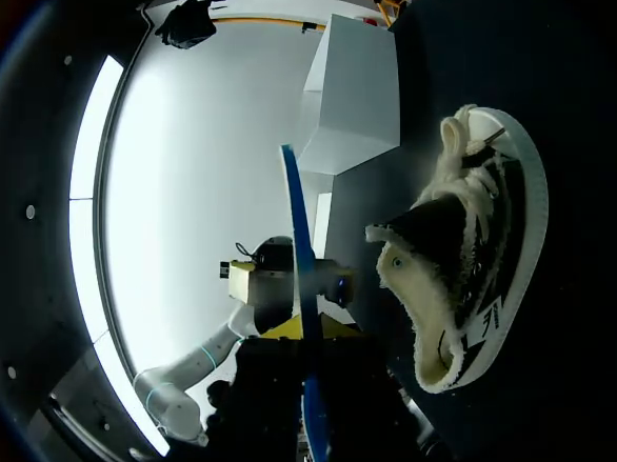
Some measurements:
1. What is the distance between the camera and the shoe near (470, 261)?
94 mm.
2. How far off is the surface at (231, 159) from whoever took this picture?
1463 mm.
3. Of the surface at (366, 123) and the surface at (200, 303), is the latter farther from the camera? (yes/no)
Yes.
4. please estimate depth for the surface at (247, 108)
1426 mm.
5. How far is the shoe near (470, 261) located from the surface at (258, 145)?
1586 mm.
6. Tell me how far into the scene the surface at (258, 145) sits, measured from the camera.
1481 mm.
